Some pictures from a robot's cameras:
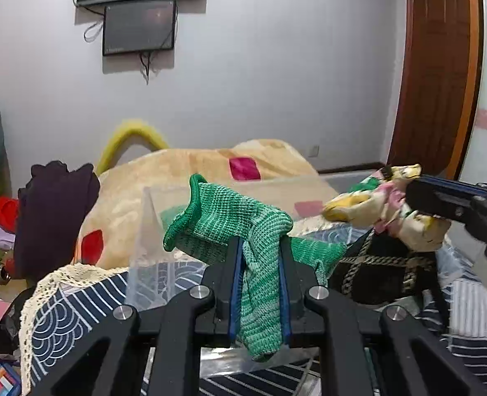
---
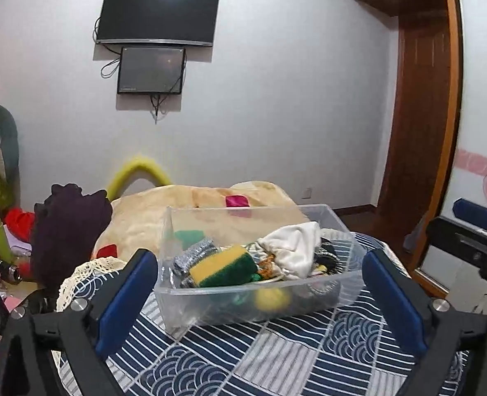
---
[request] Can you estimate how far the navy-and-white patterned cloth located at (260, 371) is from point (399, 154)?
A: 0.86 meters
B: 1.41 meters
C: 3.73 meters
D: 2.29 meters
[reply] D
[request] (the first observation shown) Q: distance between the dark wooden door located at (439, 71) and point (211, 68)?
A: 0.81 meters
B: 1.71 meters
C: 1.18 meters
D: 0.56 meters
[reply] B
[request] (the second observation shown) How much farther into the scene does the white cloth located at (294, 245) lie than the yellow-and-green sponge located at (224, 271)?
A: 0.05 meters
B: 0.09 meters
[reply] A
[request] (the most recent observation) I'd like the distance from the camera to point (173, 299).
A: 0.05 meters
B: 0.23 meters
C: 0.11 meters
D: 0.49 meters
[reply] B
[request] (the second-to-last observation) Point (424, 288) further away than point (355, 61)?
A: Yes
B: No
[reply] B
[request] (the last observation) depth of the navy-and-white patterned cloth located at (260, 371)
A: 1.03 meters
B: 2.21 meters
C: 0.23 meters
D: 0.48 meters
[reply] C
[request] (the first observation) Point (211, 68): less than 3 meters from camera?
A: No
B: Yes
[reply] B
